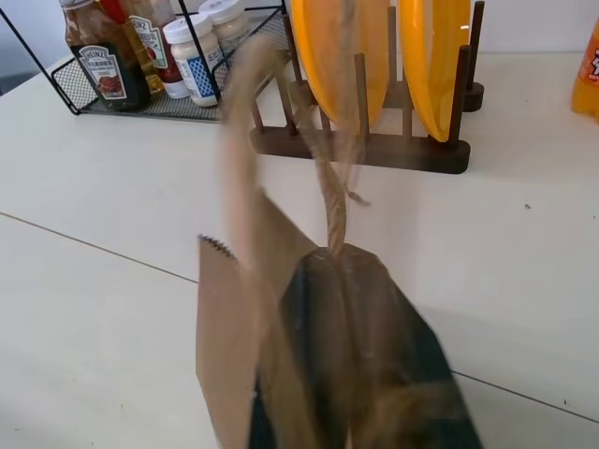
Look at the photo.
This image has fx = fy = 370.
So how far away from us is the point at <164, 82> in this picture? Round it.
0.50 meters

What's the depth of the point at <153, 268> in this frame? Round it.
0.30 meters

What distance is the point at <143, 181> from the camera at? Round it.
0.40 meters

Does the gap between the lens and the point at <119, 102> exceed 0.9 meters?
no

